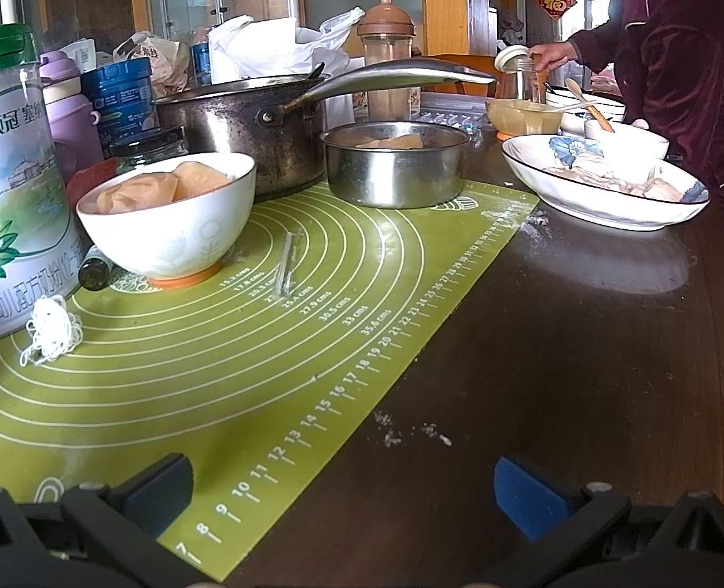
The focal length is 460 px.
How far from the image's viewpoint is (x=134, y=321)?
0.291m

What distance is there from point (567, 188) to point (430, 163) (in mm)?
112

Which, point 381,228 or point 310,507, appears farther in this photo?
point 381,228

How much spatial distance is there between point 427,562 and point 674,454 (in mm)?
120

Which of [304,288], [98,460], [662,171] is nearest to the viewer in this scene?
[98,460]

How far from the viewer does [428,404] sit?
0.727ft

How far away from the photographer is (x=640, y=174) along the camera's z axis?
45.1 cm

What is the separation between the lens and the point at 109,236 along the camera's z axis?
0.881 ft

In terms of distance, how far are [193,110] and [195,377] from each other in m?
0.274

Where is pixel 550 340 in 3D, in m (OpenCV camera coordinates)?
(0.102, 0.024, 0.258)

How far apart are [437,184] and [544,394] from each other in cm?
23.6

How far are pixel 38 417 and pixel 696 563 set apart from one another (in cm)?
27.3

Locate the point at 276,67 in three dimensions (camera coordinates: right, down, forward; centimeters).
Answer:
(-11.1, -29.9, 60.9)

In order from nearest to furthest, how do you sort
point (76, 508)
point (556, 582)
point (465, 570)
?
point (556, 582), point (76, 508), point (465, 570)

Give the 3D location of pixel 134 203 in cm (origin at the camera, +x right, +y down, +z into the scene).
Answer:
(-14.9, -6.1, 30.4)

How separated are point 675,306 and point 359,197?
0.264 metres

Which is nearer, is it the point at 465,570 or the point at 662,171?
the point at 465,570

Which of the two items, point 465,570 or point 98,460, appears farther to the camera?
point 98,460

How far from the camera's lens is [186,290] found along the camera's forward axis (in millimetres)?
321

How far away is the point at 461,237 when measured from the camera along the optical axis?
370 mm

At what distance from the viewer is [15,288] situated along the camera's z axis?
281 mm

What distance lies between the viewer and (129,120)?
550 mm

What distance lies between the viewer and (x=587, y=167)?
46.8 cm
